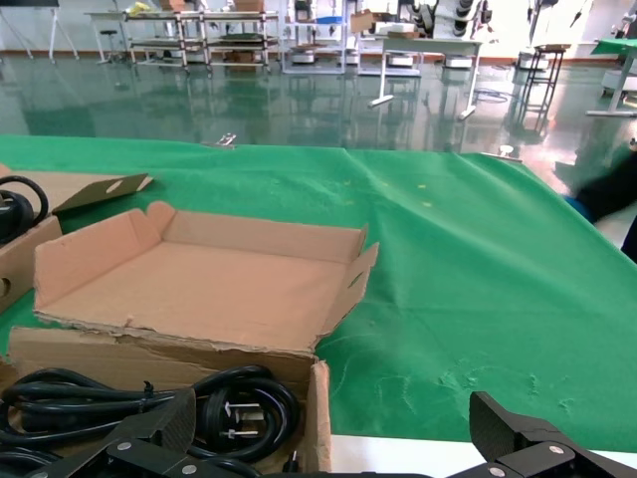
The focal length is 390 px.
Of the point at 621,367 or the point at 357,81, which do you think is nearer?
the point at 621,367

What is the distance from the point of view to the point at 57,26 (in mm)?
5116

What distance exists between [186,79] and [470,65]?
328.4 cm

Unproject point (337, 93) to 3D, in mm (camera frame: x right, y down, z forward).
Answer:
(175, -1502, 3951)

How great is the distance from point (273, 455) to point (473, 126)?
10.696 feet

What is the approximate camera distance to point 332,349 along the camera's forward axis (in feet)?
1.069

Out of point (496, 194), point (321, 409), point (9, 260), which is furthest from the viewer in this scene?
point (496, 194)

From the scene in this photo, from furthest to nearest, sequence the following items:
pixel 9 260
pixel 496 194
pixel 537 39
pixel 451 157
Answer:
pixel 537 39
pixel 451 157
pixel 496 194
pixel 9 260

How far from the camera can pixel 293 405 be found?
250 mm

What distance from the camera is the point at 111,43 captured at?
16.828ft

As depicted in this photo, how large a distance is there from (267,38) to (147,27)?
166.9cm

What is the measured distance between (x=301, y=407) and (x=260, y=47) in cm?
524.2

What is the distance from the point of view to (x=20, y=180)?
374 mm

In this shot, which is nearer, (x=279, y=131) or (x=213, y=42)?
(x=279, y=131)

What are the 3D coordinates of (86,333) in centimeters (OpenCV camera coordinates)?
(-17.9, 7.0, 29.5)

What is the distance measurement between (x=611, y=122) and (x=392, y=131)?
5.950ft

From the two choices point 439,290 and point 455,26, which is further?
point 455,26

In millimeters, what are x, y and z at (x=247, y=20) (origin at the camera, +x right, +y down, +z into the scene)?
(-861, -2591, 4543)

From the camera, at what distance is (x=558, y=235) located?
472mm

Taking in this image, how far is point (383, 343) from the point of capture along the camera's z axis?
330 mm

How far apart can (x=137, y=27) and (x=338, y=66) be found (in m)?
2.708

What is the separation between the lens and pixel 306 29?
15.497 feet

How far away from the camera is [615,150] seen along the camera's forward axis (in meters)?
2.636
